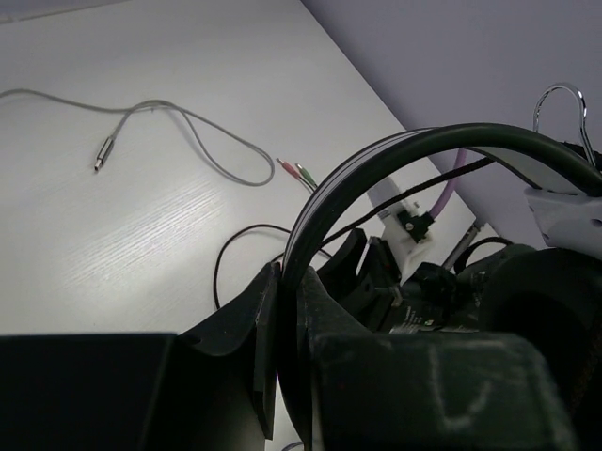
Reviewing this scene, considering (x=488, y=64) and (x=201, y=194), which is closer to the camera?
(x=201, y=194)

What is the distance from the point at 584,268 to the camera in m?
0.140

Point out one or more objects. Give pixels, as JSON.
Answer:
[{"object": "grey cable", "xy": [192, 122]}]

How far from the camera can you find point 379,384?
31 millimetres

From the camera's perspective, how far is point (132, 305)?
44.3 centimetres

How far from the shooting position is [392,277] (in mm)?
302

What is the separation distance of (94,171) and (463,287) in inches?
18.09

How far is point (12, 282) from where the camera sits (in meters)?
0.398

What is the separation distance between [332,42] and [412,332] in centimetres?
68.5

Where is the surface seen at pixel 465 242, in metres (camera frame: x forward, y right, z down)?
(0.757, 0.333, 0.025)

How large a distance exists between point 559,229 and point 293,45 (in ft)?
2.318

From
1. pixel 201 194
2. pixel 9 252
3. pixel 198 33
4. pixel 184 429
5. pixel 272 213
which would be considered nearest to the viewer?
pixel 184 429

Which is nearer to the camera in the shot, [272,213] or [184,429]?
[184,429]

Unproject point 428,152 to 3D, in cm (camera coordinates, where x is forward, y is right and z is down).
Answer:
(11.3, 3.8, -2.4)

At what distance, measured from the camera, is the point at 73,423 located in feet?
0.097

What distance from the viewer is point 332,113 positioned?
71.7cm

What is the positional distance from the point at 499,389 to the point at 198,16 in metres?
0.763

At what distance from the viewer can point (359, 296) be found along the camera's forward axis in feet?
1.001
